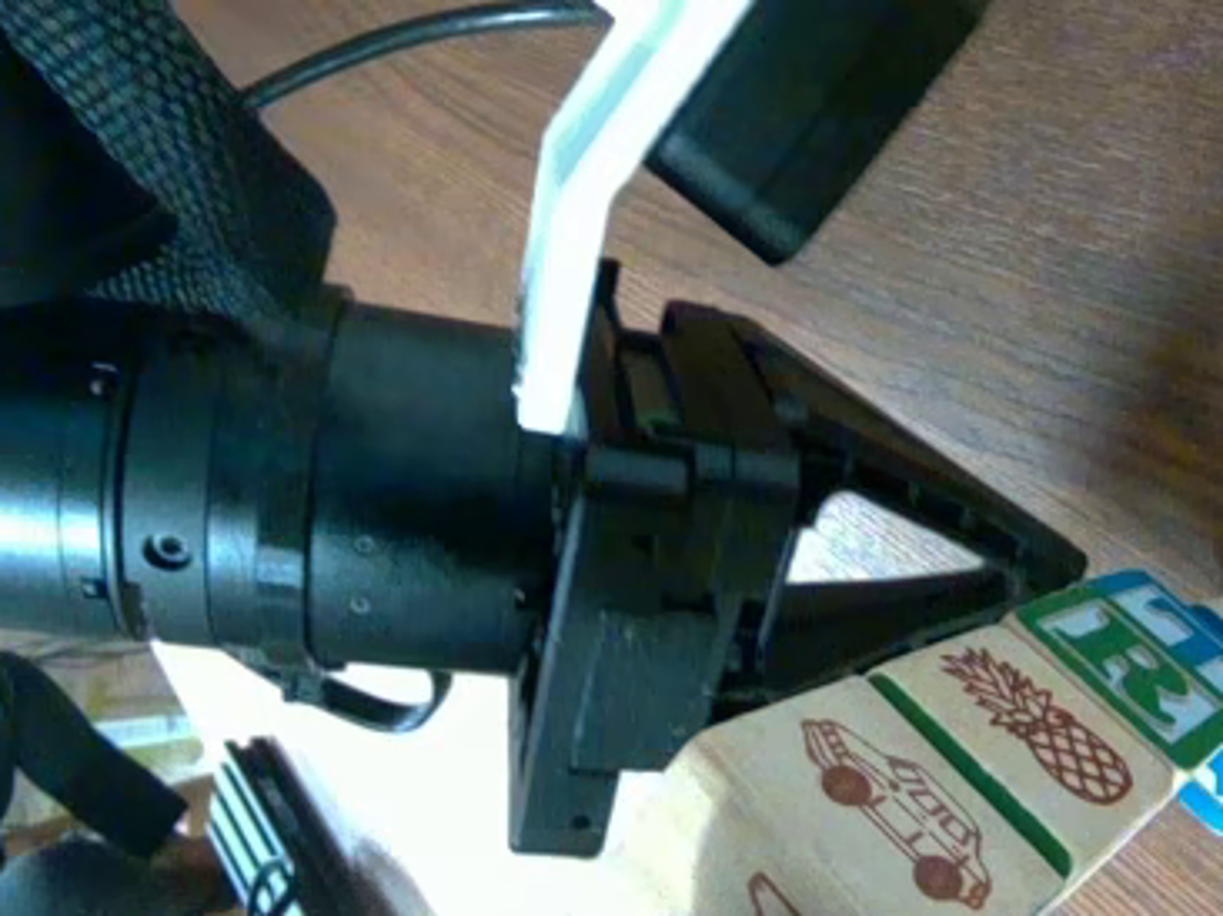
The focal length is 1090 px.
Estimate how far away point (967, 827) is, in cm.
10.8
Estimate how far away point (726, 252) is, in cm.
30.3
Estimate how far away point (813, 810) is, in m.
0.100
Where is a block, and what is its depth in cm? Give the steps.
Location: (1087, 780)
Edge pixels: (953, 640), (1129, 837)
Size in pixels = √((1129 - 953)² + (837 - 640)²) = 264 px
Real size ≈ 3.1 cm
Distance from the camera = focal length × real size / size in pixels = 1090 × 3.1 / 264 = 12.8 cm
